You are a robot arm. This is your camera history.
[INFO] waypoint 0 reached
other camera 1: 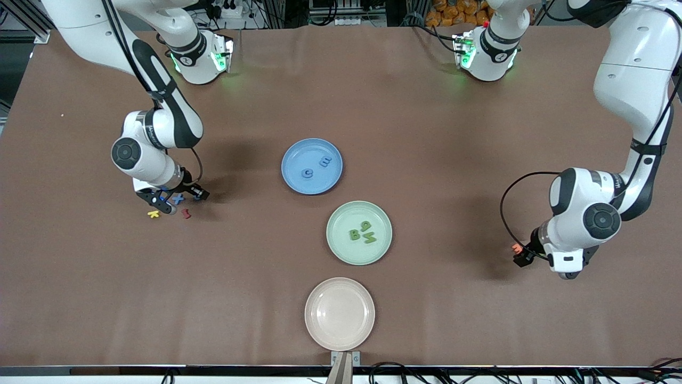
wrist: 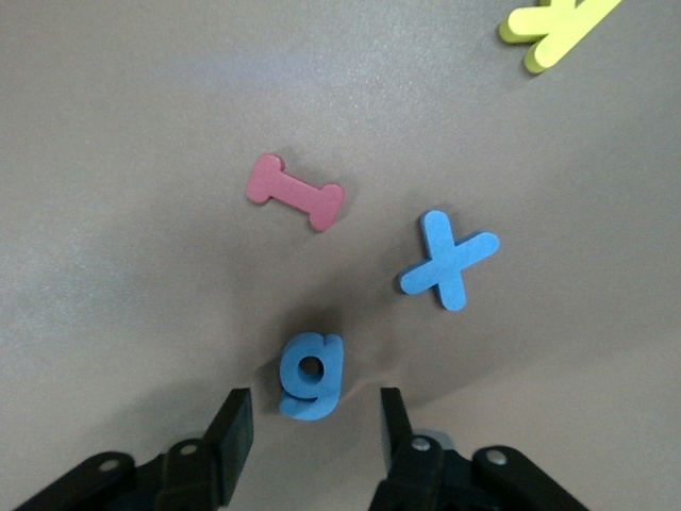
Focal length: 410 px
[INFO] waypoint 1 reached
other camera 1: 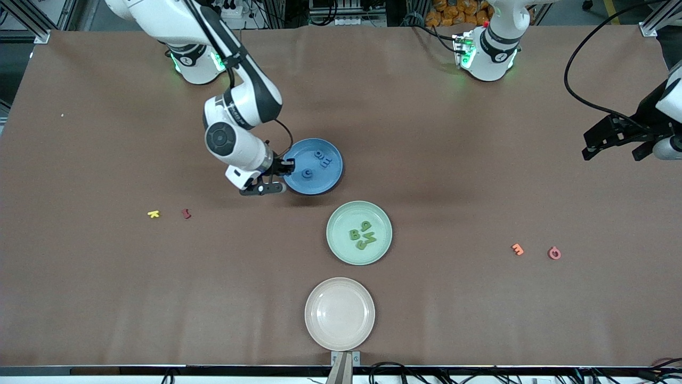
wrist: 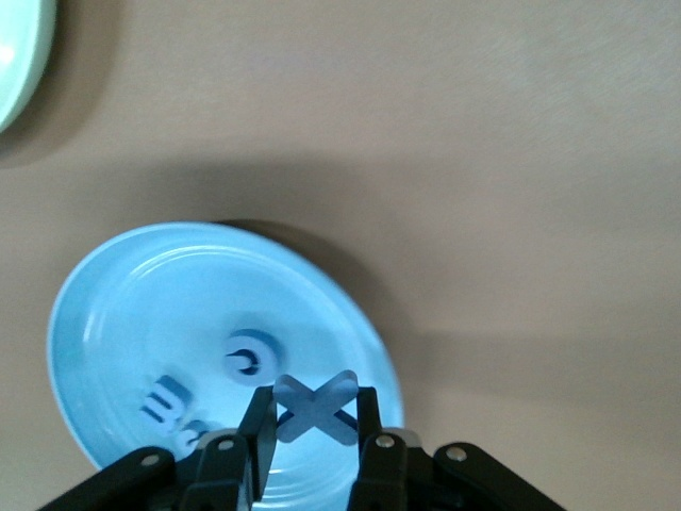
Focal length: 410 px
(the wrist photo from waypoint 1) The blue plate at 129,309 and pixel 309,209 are twelve centimetres apart.
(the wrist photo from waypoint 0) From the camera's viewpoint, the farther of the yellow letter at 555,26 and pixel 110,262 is pixel 110,262.
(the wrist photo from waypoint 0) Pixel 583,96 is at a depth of fourteen centimetres.
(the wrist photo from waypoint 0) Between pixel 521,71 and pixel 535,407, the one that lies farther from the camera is pixel 535,407.
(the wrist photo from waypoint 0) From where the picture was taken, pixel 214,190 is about fourteen centimetres away.
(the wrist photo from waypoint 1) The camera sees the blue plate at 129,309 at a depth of twenty-three centimetres.
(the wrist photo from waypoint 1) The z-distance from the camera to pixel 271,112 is nineteen centimetres.
